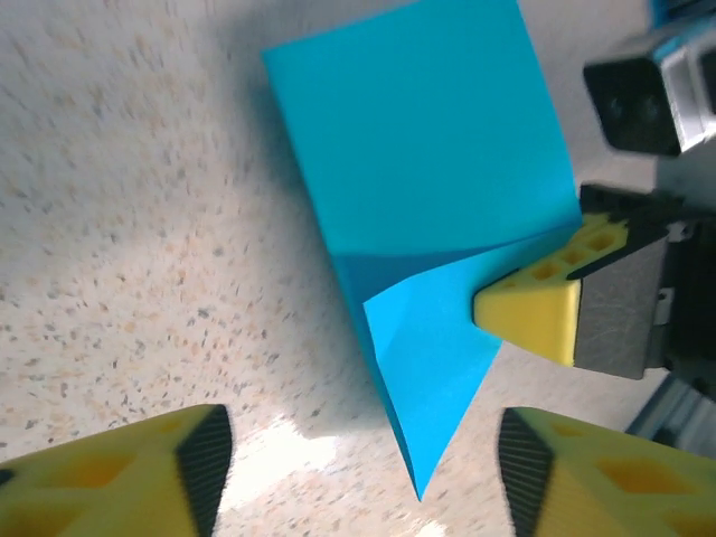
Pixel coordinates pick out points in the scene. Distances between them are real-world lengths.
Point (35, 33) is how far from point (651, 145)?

0.228 meters.

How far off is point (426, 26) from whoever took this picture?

0.160 meters.

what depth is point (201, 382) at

0.180 meters.

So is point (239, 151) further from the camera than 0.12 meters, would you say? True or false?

True.

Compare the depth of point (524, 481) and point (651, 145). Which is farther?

Point (651, 145).

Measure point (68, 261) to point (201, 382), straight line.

0.068 meters.

